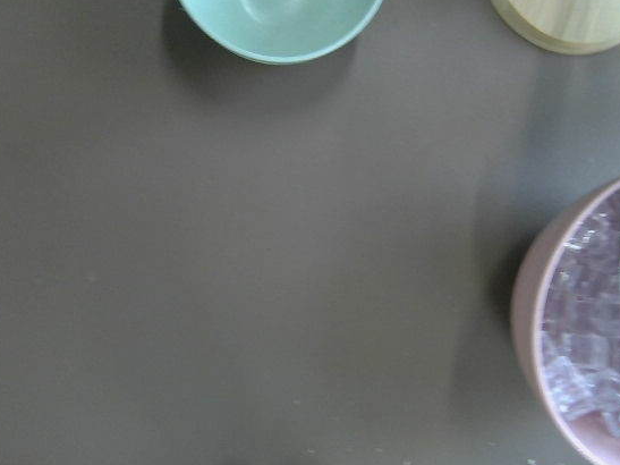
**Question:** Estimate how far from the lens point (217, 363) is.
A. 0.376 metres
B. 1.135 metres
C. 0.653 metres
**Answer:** A

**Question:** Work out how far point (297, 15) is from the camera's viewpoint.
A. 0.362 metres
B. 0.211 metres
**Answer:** A

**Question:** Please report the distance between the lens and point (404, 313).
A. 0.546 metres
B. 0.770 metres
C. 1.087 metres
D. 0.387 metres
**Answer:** D

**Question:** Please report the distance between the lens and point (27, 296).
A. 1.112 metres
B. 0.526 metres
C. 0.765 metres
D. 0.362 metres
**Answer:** D

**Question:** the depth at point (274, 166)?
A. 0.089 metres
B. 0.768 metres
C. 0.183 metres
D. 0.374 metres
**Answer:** D

